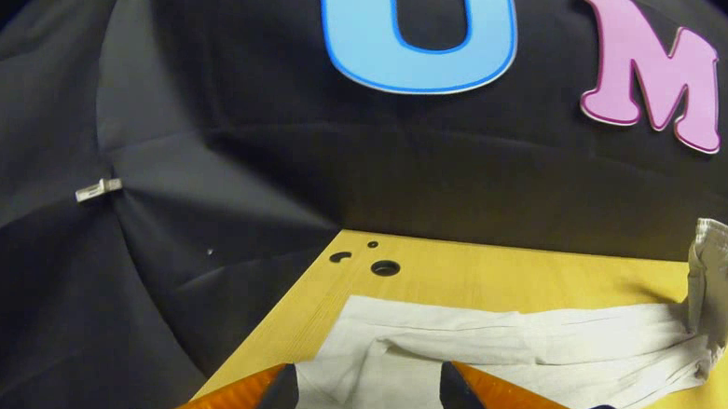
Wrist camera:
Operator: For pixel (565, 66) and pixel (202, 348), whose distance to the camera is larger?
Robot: That would be pixel (202, 348).
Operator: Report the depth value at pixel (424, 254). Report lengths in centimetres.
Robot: Depth: 58.8 cm.
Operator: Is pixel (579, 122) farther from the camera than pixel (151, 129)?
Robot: no
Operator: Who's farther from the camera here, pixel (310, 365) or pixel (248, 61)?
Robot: Pixel (248, 61) lies farther out.
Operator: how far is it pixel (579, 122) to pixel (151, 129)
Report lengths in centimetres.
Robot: 80.9 cm
